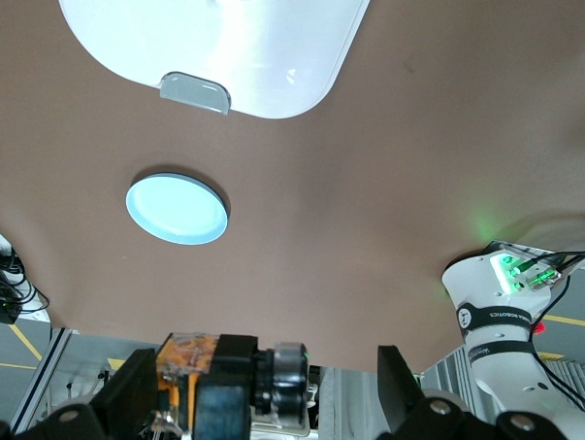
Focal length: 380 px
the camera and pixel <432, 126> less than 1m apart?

yes

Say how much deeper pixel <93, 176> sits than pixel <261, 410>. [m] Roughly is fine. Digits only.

0.50

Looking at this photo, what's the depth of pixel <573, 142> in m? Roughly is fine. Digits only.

0.55

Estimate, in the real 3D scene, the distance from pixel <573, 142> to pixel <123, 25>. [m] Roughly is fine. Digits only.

0.61

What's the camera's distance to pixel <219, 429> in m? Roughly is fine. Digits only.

0.14

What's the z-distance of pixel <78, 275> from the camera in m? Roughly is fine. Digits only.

0.93

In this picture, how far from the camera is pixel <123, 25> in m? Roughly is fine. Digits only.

0.31

